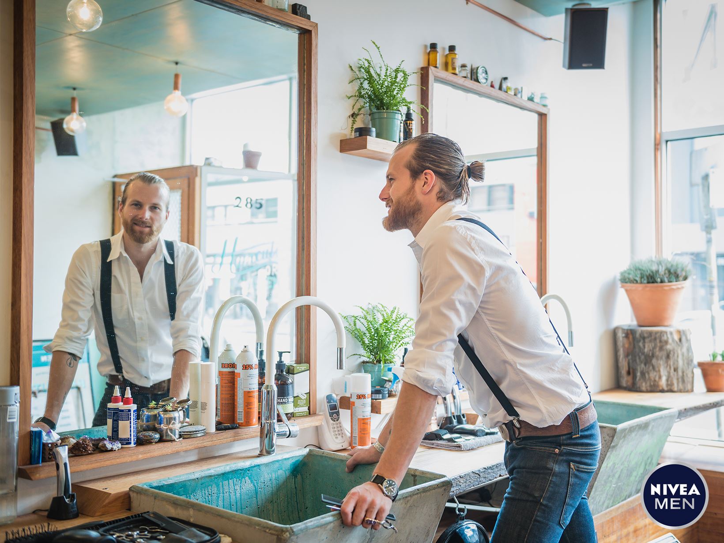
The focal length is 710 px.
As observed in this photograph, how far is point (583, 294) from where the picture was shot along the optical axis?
4133 millimetres

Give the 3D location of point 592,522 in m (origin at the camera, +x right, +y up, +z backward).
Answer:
(0.59, -0.64, -1.83)

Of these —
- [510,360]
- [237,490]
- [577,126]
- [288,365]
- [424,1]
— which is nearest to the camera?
[510,360]

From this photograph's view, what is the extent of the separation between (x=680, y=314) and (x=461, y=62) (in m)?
2.37

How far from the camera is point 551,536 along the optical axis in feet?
5.31

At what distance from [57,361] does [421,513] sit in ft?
3.23

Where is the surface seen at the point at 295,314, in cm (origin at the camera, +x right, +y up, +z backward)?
(-23, -15, -247)

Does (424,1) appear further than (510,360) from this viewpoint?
Yes

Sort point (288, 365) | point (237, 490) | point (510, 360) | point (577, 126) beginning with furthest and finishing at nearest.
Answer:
1. point (577, 126)
2. point (288, 365)
3. point (237, 490)
4. point (510, 360)

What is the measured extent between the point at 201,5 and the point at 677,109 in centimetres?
350

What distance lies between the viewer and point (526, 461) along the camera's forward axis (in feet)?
5.39

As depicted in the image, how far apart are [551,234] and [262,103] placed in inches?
81.0

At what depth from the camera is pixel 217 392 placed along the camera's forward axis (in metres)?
2.21

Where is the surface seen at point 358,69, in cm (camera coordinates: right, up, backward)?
(-1, 75, -267)

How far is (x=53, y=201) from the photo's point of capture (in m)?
1.81

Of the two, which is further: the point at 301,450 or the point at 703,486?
the point at 703,486

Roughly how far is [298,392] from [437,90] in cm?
145

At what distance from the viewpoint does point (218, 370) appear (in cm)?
222

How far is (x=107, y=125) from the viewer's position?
1900mm

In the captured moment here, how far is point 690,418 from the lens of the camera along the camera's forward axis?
14.2 feet

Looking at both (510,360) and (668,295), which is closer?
(510,360)

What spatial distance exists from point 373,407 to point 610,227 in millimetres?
2531

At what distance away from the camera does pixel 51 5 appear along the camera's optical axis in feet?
5.91
